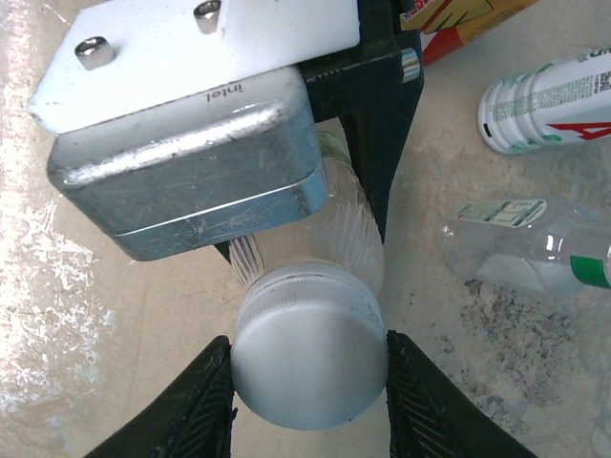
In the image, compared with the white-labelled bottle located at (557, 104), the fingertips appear lower.
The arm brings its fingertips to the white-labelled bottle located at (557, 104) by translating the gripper 171mm to the right, 29mm up and 201mm forward.
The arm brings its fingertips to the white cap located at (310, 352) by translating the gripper 0mm to the left, 8mm up and 7mm back.
